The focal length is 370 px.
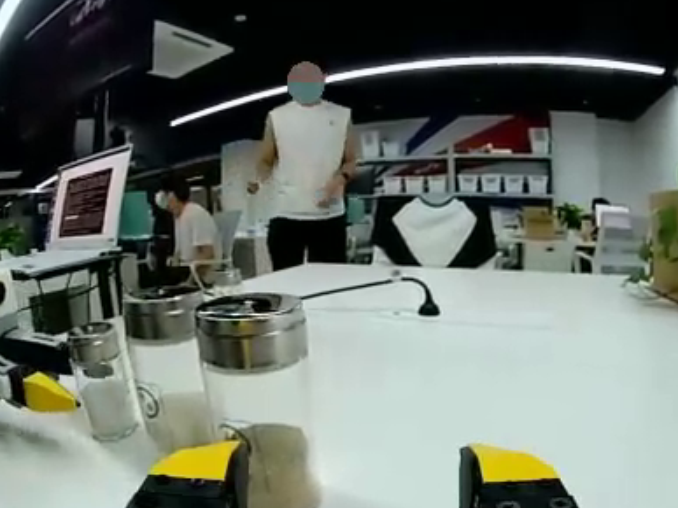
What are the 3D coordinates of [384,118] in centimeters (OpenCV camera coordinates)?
(66.9, -206.0, 531.5)

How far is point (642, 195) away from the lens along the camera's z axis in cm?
377.5

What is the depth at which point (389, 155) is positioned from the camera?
17.360ft

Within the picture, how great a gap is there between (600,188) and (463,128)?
2107mm

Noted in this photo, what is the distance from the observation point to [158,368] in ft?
0.613

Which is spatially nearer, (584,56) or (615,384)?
(615,384)

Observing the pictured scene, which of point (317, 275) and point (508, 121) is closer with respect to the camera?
point (317, 275)

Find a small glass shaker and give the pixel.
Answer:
(104, 379)

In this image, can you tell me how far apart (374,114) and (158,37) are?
11.834ft

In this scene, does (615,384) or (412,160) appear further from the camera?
(412,160)

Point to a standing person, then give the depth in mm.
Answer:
[307, 163], 1767 mm

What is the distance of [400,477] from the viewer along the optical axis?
20.1cm

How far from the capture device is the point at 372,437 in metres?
0.251

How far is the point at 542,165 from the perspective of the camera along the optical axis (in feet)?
14.322

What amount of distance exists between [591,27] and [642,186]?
256.6 centimetres

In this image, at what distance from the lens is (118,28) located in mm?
597

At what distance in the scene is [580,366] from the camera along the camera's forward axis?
336 mm

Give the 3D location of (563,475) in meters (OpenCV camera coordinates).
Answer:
(0.144, 0.140, 0.174)

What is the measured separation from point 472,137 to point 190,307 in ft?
17.347
